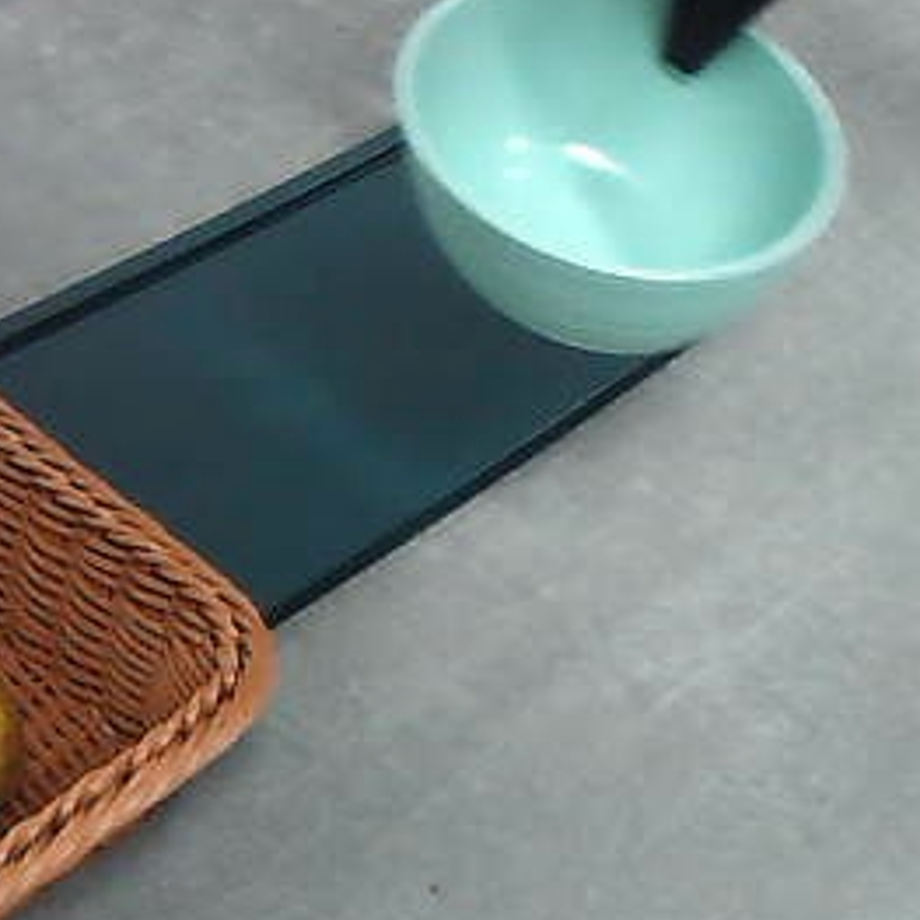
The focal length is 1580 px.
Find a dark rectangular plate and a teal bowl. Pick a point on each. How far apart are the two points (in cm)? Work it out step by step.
Dark rectangular plate: at (281, 372), depth ≈ 56.6 cm
Teal bowl: at (617, 197), depth ≈ 55.5 cm
Offset in the image plane ≈ 13.4 cm
Depth offset = 56.6 - 55.5 = 1.1 cm
Total distance = √(offset in the image plane² + depth offset²) = √(13.4² + 1.1²) = 13.4 cm
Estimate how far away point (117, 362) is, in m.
0.56
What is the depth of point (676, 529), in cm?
54.8
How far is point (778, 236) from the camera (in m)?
0.53
